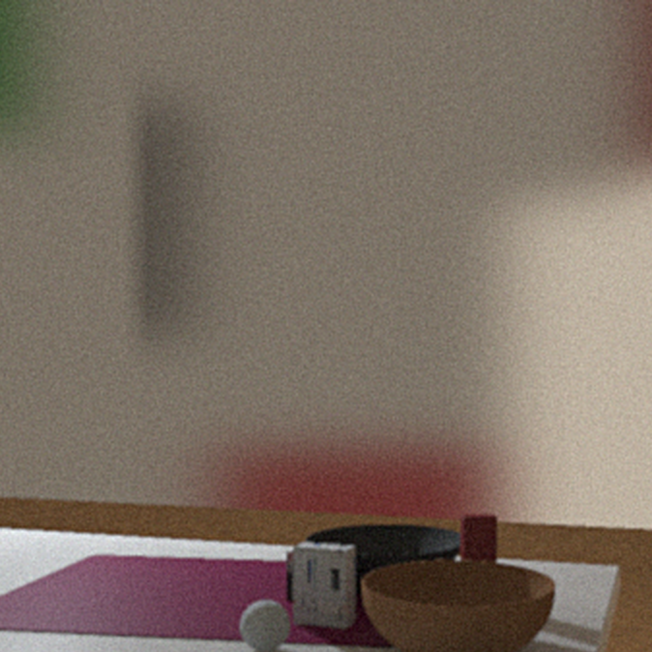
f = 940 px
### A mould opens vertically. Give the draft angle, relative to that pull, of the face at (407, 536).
35 degrees

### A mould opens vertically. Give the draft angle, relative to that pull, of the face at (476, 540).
0 degrees

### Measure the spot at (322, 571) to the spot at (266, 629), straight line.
93 mm

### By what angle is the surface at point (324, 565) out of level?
90 degrees

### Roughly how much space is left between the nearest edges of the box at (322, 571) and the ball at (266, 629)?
51 mm

